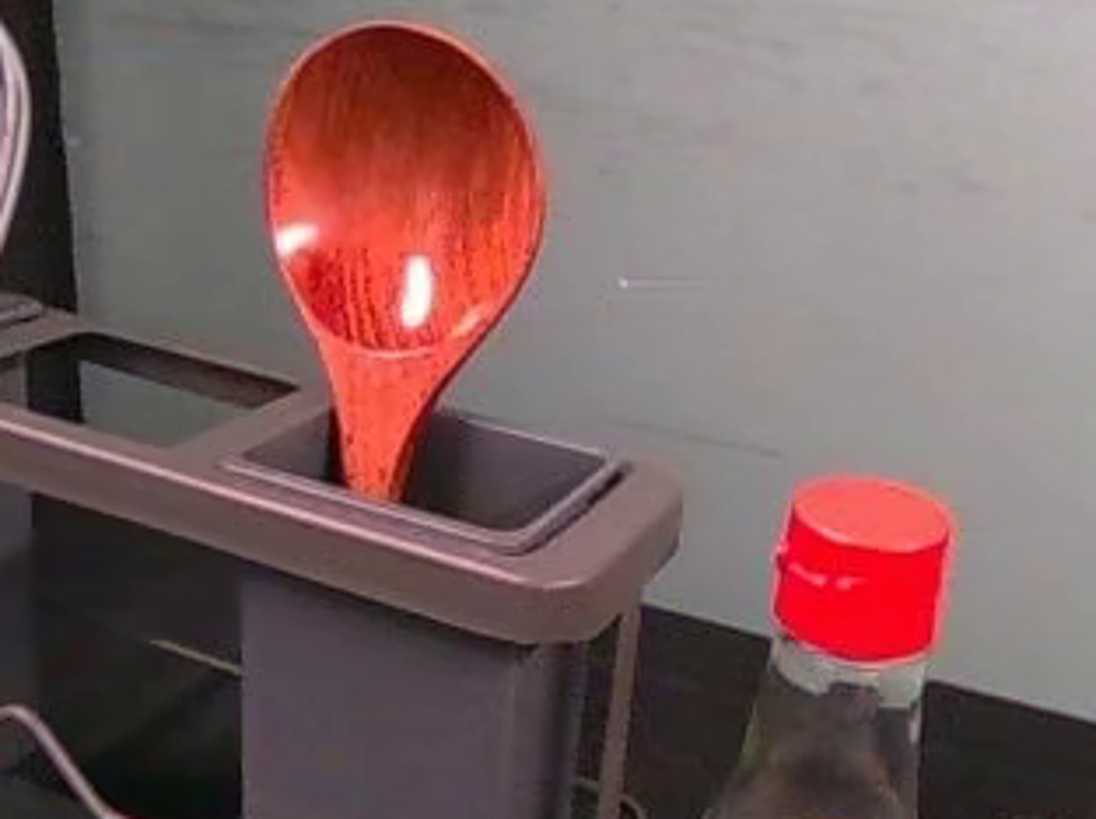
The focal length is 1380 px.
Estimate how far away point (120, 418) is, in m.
1.00
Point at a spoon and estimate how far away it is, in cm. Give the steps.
Position in the image: (404, 159)
Edge pixels: (406, 26), (406, 484)
Span in pixels = 484 - 26 = 458 px
Physical span ≈ 9.2 cm
Distance from the camera = focal length · physical span / span in pixels = 1380 · 9.2 / 458 = 27.7 cm
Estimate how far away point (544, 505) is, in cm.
28.0
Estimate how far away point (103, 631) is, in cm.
50.9
